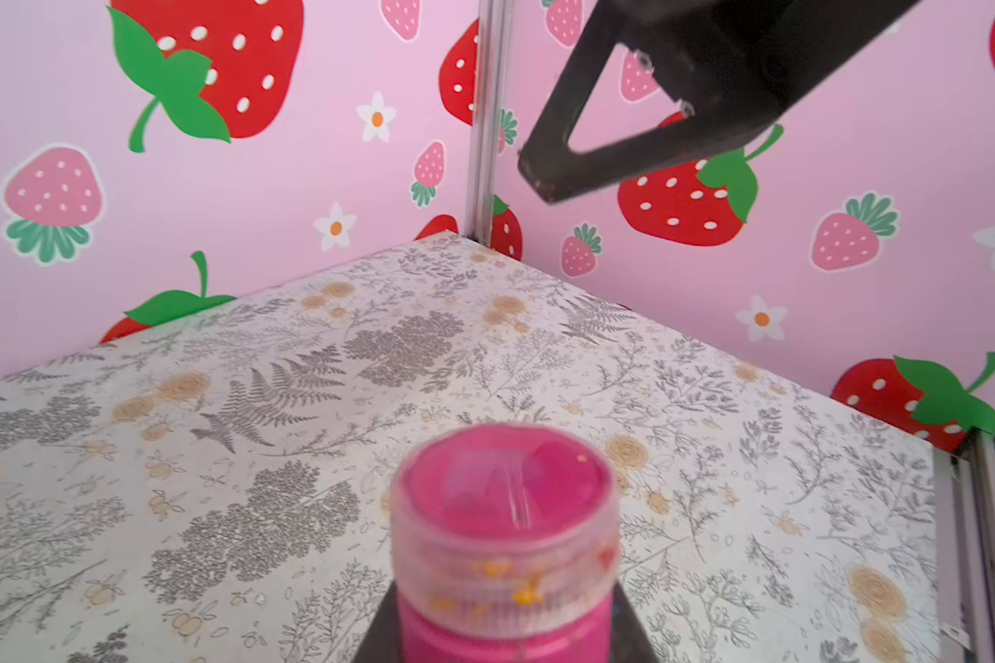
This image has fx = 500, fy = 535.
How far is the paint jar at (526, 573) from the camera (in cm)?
6.8
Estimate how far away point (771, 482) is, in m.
0.46
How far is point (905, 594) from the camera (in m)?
0.38
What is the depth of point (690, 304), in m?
0.72
